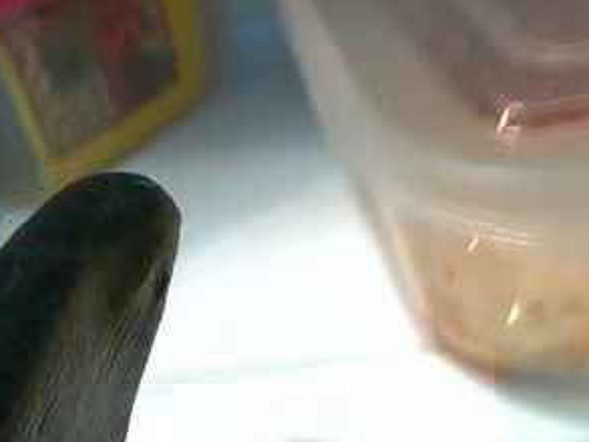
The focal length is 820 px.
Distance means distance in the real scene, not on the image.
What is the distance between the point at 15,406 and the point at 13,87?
170 mm

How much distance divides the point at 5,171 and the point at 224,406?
0.343 feet

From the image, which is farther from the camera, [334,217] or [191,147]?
[191,147]

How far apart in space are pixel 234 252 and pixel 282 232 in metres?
0.014

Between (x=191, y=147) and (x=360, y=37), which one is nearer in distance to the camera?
(x=360, y=37)

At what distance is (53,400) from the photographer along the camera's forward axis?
0.069 meters

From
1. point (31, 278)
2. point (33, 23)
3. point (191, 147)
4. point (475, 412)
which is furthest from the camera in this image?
point (191, 147)

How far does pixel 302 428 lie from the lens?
0.167m

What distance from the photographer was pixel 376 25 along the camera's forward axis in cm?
22.9

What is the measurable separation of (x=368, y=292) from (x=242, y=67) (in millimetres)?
123

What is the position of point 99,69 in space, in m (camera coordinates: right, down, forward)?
(-0.056, -0.044, 0.235)

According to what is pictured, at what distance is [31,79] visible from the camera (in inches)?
8.65

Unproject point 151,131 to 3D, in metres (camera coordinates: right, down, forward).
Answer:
(-0.045, -0.028, 0.260)

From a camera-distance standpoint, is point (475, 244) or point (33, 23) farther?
point (33, 23)

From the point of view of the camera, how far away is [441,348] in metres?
0.176

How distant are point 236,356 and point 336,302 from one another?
27 millimetres

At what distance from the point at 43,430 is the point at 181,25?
0.669 feet

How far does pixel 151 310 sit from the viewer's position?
0.318ft

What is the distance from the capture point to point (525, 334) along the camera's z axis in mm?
165

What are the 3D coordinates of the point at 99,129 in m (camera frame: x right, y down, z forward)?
(-0.057, -0.027, 0.242)

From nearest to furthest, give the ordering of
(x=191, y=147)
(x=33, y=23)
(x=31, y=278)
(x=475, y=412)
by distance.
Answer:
(x=31, y=278) < (x=475, y=412) < (x=33, y=23) < (x=191, y=147)

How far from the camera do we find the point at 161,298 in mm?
101

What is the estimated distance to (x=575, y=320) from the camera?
162mm
